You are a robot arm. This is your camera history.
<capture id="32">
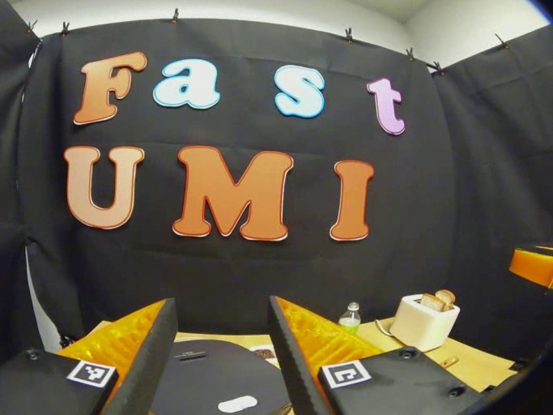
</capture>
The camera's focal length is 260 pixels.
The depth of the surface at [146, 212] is 735 millimetres.
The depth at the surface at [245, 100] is 789 millimetres.
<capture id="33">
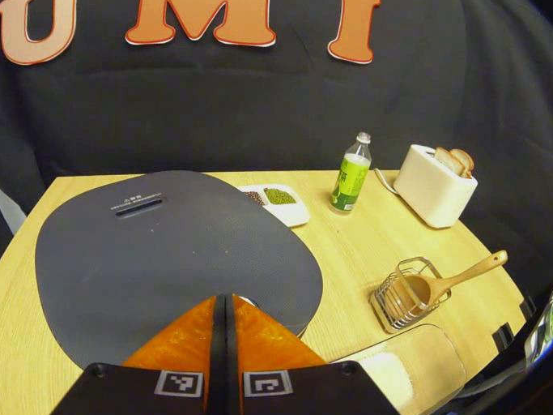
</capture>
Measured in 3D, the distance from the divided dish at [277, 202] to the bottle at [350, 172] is 187 millimetres.
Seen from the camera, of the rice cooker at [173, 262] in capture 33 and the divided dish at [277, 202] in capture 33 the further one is the divided dish.
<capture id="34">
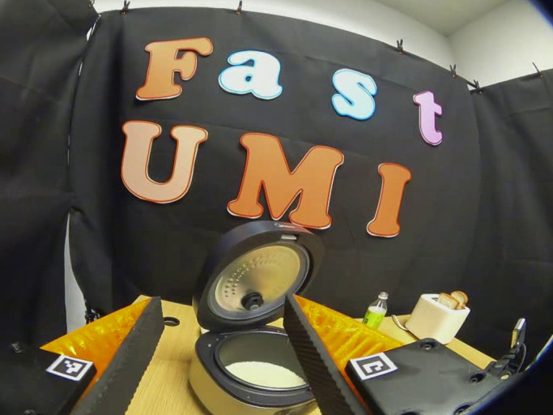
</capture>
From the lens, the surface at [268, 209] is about 855 millimetres away.
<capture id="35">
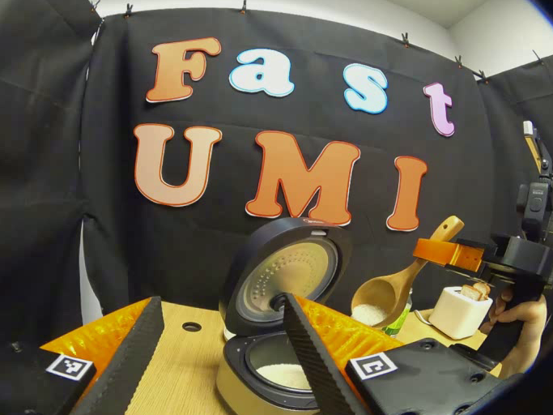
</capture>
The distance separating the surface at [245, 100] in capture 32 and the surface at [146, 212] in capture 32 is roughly 531 millimetres.
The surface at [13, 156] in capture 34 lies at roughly 449 millimetres from the camera.
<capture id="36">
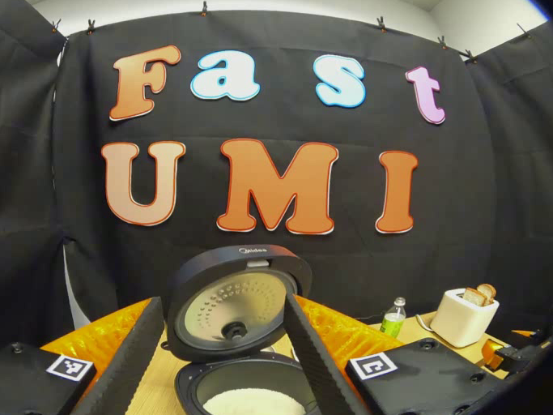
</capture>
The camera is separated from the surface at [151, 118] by 744 millimetres.
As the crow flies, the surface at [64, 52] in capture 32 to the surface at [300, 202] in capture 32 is 1187 millimetres.
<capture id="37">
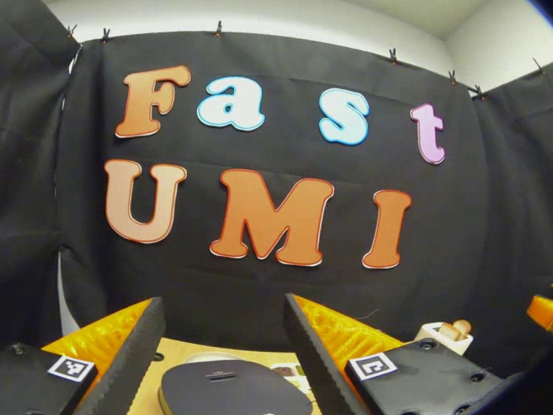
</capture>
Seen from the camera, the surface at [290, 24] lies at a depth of 874 millimetres.
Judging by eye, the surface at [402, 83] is 856 millimetres from the camera.
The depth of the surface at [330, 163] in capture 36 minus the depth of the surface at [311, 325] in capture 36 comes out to 663 millimetres.
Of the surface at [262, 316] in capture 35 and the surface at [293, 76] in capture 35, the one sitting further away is the surface at [293, 76] in capture 35.
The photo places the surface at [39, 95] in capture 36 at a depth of 577 millimetres.
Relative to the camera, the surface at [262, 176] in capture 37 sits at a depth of 801 millimetres.
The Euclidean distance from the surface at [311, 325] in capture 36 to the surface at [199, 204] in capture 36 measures 702 millimetres.
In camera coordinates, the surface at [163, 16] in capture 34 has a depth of 742 millimetres.
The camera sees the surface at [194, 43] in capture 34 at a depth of 781 millimetres.
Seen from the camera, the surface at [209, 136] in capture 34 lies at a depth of 815 millimetres.
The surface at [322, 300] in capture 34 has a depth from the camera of 909 millimetres.
